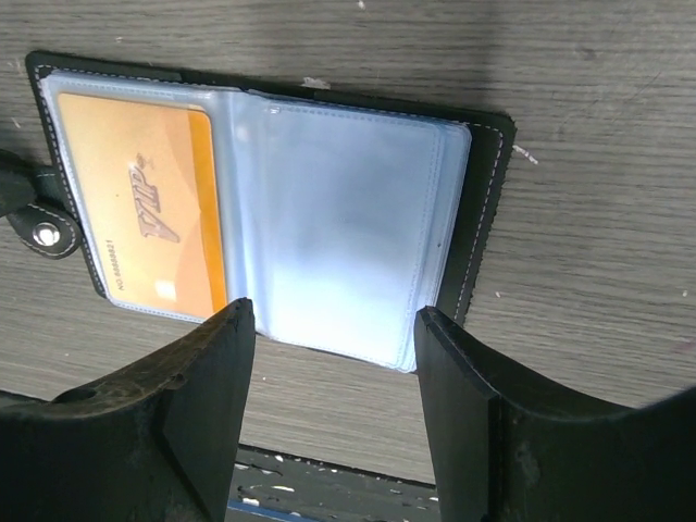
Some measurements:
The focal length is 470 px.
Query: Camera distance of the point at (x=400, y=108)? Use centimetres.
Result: Close to 13.6 centimeters.
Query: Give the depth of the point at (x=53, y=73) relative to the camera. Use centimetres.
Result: 15.1 centimeters.
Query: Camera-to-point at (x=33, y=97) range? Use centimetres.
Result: The depth is 16.4 centimeters.
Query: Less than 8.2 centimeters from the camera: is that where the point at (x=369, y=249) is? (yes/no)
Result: no
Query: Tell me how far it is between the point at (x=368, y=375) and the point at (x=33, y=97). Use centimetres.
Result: Somewhere around 16.7 centimeters.
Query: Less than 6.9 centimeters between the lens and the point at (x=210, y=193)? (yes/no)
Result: no
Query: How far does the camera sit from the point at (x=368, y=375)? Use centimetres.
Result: The depth is 20.4 centimeters.
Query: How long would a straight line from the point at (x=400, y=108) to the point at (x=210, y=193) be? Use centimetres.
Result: Approximately 6.9 centimeters.
